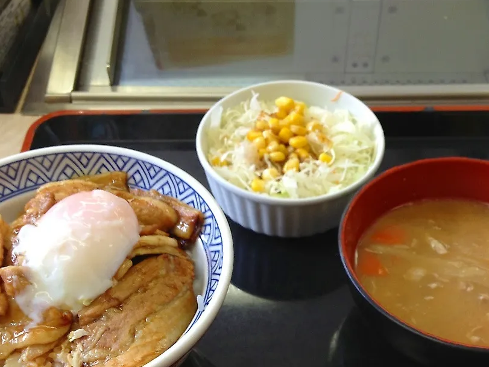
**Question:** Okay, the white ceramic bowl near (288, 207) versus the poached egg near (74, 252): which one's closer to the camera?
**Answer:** The poached egg.

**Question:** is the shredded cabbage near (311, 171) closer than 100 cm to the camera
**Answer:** Yep.

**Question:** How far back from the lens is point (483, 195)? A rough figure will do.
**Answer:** 48 cm.

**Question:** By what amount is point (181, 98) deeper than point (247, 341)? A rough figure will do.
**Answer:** 15 cm.

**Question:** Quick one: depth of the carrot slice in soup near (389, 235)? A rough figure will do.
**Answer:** 46 cm.

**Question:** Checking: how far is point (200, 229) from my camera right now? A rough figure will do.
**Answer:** 44 cm.

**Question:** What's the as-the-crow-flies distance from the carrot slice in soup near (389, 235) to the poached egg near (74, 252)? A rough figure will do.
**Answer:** 17 cm.

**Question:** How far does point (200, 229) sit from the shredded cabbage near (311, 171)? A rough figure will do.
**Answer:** 11 cm.

